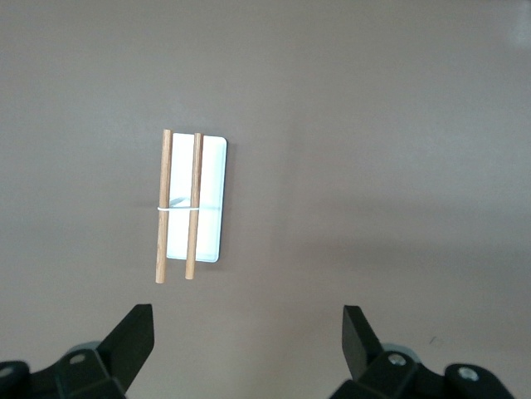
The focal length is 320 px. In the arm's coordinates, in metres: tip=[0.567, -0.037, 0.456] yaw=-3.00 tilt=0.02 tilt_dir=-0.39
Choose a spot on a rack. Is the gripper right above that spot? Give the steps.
Rack: pixel (196, 199)
Where the gripper would land: (267, 216)
Error right in the image ≈ -0.113 m
Error up in the image ≈ 0.040 m
Image right, in the arm's axes = (cos(yaw), sin(yaw)) = (cos(-3.00), sin(-3.00)) = (-0.990, -0.141)
Image up, in the arm's axes = (-sin(yaw), cos(yaw)) = (0.141, -0.990)
Move = error right × image right + error up × image up = -0.113 × (-0.990, -0.141) + 0.040 × (0.141, -0.990) = (0.118, -0.024) m
Goal = tip + move = (0.567, -0.037) + (0.118, -0.024) = (0.685, -0.061) m
Distance to move = √(0.118² + (-0.024)²) = 0.120 m
Lined up (within 0.02 m)? 0.120 ≥ 0.02, so no
